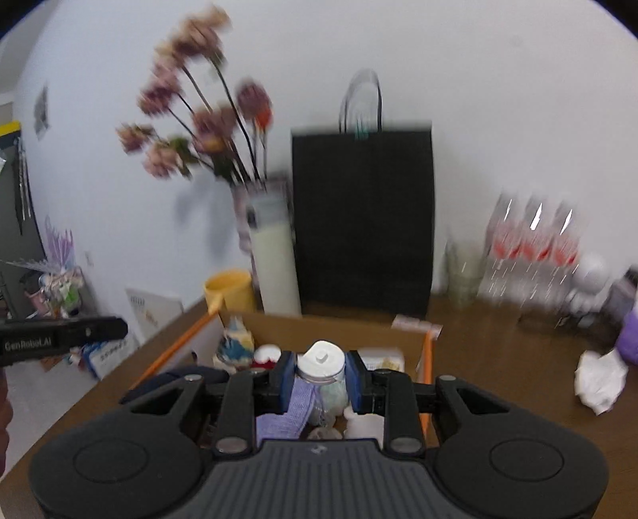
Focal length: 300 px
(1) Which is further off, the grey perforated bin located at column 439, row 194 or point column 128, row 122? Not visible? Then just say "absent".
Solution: absent
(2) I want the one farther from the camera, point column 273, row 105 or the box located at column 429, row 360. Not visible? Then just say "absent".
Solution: Point column 273, row 105.
